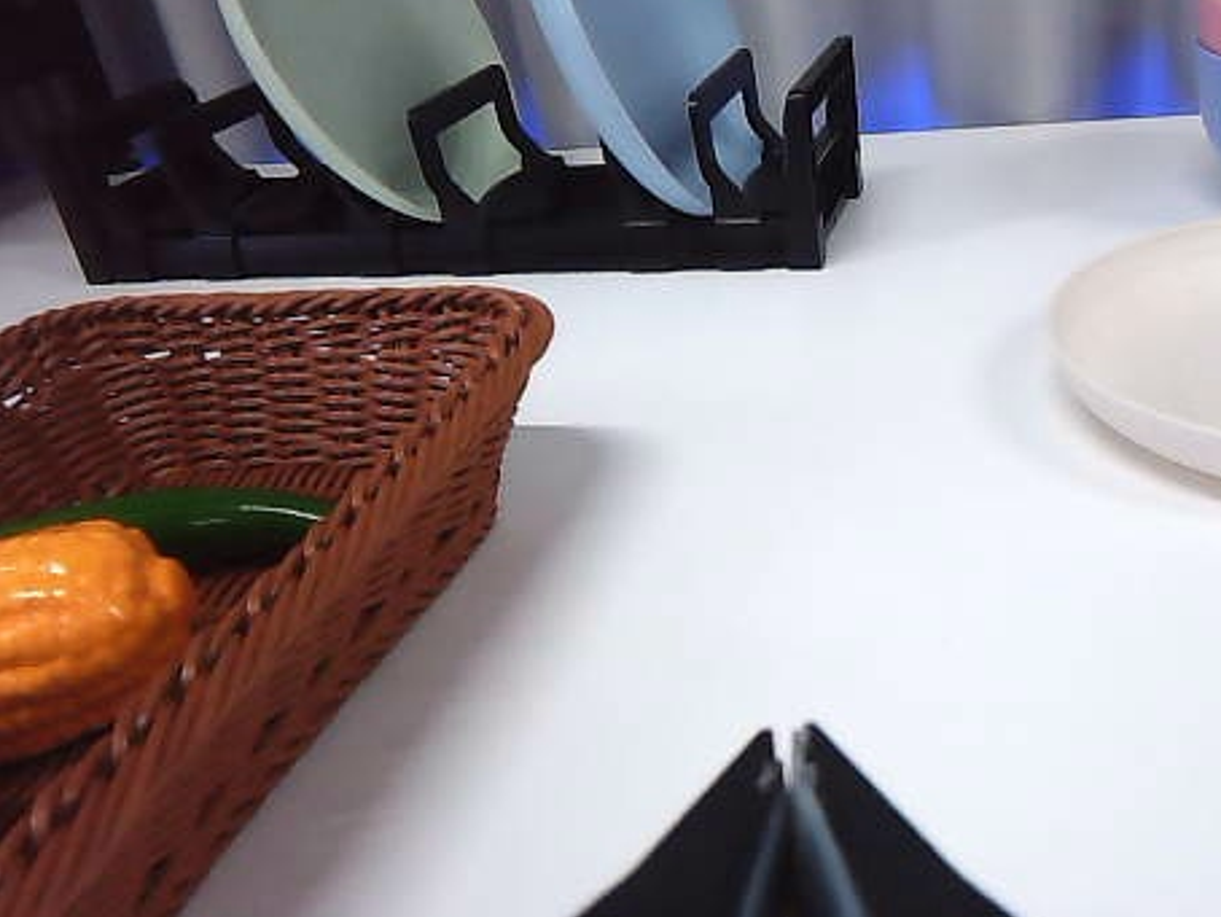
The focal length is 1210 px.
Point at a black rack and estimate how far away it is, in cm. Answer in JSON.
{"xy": [192, 213], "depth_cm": 63.6}
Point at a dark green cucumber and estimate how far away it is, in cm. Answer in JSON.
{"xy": [211, 528], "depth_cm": 34.5}
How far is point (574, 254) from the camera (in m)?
0.596
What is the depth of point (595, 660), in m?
0.331
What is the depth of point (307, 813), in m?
0.291
